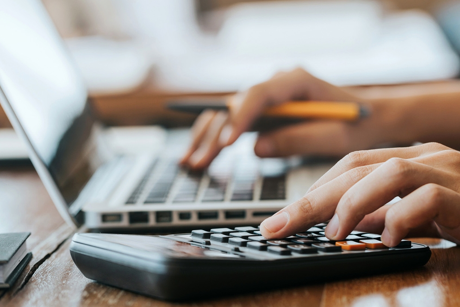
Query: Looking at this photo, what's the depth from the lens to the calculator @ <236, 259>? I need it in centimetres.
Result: 30.3 cm
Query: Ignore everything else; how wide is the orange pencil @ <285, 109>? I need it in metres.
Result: 0.010 m
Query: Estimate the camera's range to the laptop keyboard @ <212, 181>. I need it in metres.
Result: 0.446 m
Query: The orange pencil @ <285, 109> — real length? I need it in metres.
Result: 0.145 m
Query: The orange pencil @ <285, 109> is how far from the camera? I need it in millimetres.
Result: 519 mm
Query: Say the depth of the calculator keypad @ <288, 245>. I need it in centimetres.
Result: 32.4 cm
